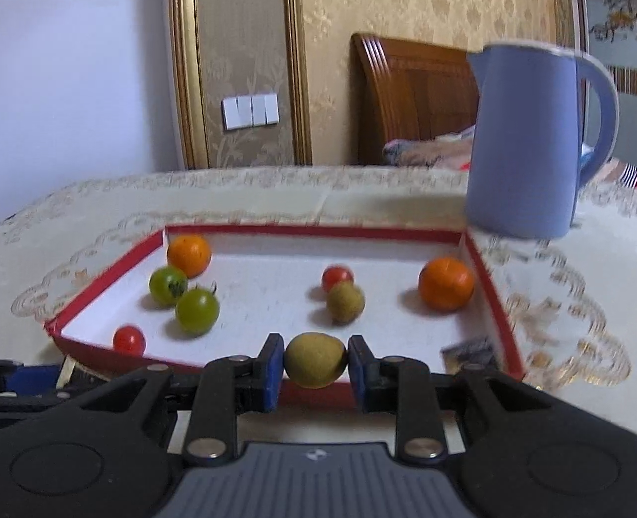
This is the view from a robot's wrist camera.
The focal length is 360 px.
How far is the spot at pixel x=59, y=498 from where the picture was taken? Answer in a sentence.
The camera depth at the spot at pixel x=59, y=498 is 0.036 m.
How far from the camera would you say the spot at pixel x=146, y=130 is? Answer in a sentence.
The spot at pixel x=146, y=130 is at a depth of 0.967 m.
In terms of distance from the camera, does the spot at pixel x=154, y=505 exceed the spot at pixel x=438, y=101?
no
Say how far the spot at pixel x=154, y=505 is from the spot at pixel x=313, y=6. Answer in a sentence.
The vector from the spot at pixel x=154, y=505 to the spot at pixel x=313, y=6 has a length of 1.344 m.
